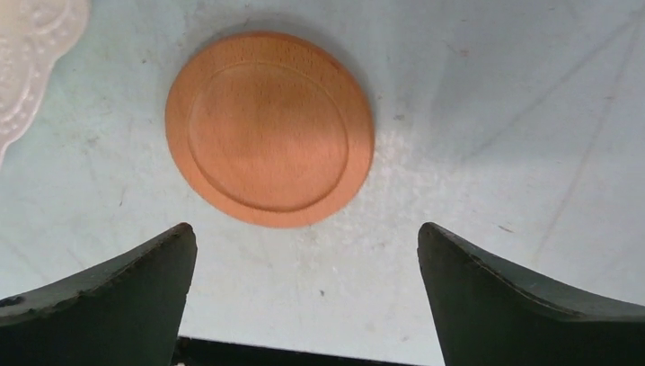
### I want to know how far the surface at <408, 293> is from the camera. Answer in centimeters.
21.2 centimeters

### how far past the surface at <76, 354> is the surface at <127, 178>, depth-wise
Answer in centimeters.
11.9 centimeters

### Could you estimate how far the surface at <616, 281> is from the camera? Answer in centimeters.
19.1 centimeters

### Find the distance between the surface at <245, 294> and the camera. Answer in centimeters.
22.9 centimeters

